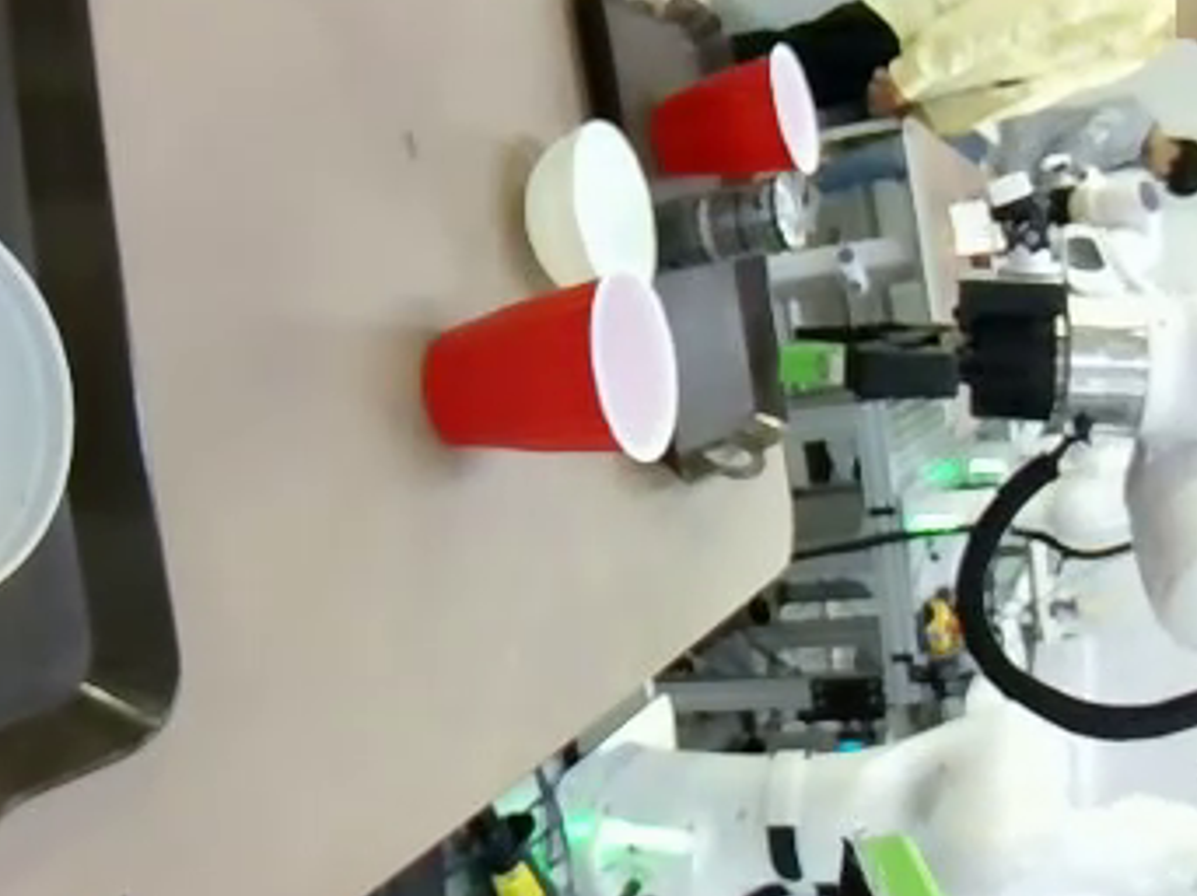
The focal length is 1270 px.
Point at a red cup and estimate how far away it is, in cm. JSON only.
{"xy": [568, 369], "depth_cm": 62.0}
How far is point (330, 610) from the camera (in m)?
0.598
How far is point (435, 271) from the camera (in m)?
0.721
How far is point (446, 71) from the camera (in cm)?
75.2
